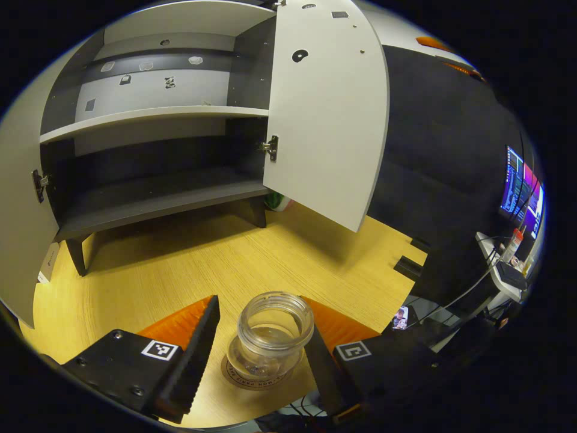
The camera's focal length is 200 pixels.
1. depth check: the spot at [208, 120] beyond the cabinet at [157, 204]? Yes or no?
yes
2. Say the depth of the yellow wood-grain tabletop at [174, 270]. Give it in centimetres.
Somewhere near 28.5 cm.
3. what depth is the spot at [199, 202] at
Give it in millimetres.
It's roughly 310 mm from the lens.
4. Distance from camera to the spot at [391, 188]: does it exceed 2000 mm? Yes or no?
no
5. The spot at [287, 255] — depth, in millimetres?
I'd say 376 mm.
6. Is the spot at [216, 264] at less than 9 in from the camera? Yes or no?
no
